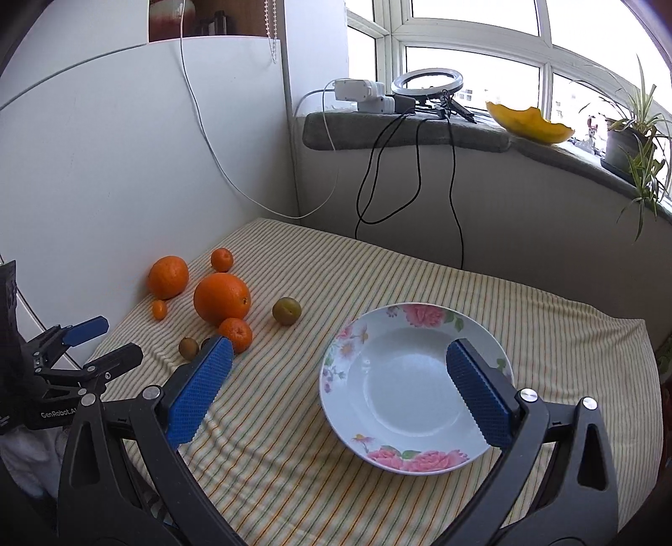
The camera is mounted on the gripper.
Figure out whether the point at (469, 274) or the plate at (336, 378) is nearer the camera.
Answer:
The plate at (336, 378).
How far away does the point at (524, 116) sit from the point where this was shot?
Answer:
0.284 m.
which is nearer, the point at (286, 230) or the point at (454, 426)
Answer:
The point at (454, 426).
Camera-to-point at (270, 473) range?
Answer:
0.157 m.
How far from the point at (469, 274) is the plate at (336, 378)?
Answer:
0.247 m.
The point at (171, 386) — depth?
Answer:
0.065 m.
Between the point at (270, 473) and the point at (286, 230), what's the distance?
Answer:
0.390 m.
